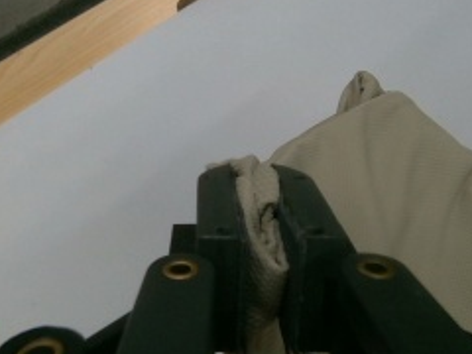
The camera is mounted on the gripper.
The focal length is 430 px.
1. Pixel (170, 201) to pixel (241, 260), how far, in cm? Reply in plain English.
The distance of pixel (170, 201) from pixel (241, 260) is about 24.4cm.
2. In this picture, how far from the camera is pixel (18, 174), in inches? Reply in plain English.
Along the camera's viewing axis, pixel (18, 174) is 12.9in out.
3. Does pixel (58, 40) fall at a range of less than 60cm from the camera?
Yes
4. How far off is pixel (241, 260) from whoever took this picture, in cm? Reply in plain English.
Measured from the camera, pixel (241, 260) is 7.9cm away.
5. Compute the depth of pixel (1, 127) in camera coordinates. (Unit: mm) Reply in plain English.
Pixel (1, 127) appears at a camera distance of 351mm.
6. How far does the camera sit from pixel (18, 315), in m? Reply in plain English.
From the lens, pixel (18, 315) is about 0.273m away.
